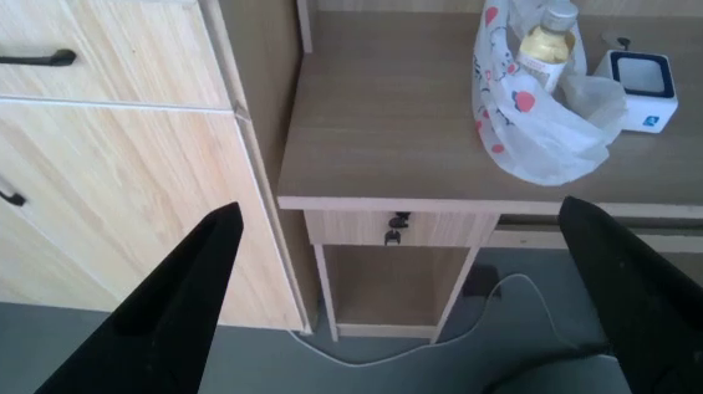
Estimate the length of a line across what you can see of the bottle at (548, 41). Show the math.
Actual span ~ 5.6 cm
Opposite edges: (529, 33), (570, 51)
Span in pixels = sqrt((570 - 529)**2 + (51 - 33)**2) = 45 px
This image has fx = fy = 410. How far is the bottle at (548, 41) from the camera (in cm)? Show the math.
Depth = focal length * actual span / span in pixels = 410 * 5.6 / 45 = 51.0 cm
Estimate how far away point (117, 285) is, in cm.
94.8
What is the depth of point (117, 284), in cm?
94.1
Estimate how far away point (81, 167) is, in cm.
59.4
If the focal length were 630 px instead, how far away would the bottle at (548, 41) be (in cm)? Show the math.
Depth = focal length * actual span / span in pixels = 630 * 5.6 / 45 = 78.4 cm
